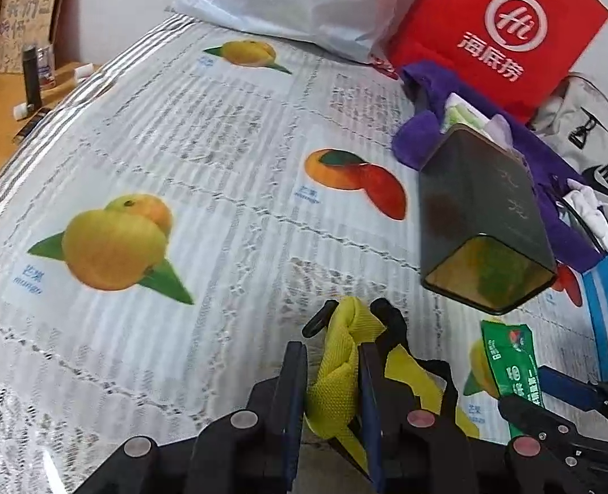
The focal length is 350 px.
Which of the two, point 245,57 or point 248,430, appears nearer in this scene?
point 248,430

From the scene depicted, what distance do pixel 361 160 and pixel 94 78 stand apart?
235 millimetres

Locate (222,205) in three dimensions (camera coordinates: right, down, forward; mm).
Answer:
(-47, -24, 198)

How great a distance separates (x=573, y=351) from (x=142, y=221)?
1.169 ft

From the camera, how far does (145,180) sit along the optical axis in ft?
0.617

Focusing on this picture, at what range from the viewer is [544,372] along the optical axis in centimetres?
19.4

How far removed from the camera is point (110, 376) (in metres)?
0.125

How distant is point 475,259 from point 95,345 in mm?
203

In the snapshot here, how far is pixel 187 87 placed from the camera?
24.9 centimetres

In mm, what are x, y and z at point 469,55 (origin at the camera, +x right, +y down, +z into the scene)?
(212, -258, 374)

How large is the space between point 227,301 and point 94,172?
0.372 feet

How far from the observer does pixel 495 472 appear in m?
0.058

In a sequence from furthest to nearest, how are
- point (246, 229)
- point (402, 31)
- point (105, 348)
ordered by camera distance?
point (402, 31) → point (246, 229) → point (105, 348)

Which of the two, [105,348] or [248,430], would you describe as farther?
[105,348]

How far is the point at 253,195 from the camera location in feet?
0.687

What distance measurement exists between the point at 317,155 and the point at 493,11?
1.067 ft

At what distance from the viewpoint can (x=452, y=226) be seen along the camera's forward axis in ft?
0.650

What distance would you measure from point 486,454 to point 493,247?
13.7 centimetres

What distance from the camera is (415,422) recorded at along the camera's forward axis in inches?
2.88

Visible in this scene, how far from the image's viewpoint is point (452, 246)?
0.618 feet

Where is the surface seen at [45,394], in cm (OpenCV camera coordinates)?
(-11.1, 5.9, 10.7)

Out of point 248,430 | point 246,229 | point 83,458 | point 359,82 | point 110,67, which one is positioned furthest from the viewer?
point 359,82

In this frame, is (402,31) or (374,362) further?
(402,31)
